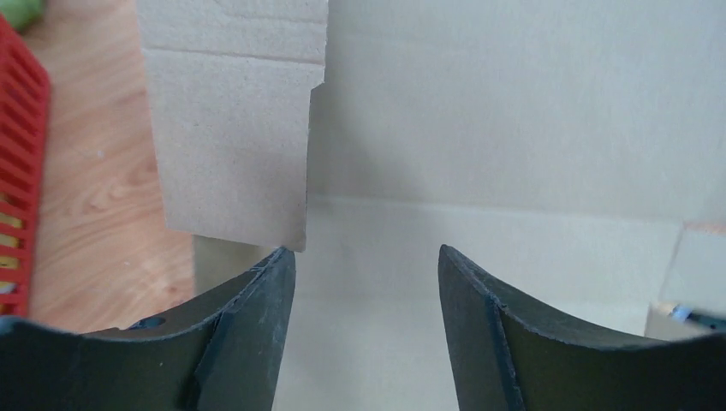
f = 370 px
Sorting detections by x ascending, would the basket seen at (23, 76) come after or before an object sitting exactly at the image centre? before
A person stands in front of the camera, facing it. Which of their hands, right or left, is farther from the basket seen at (23, 76)? left
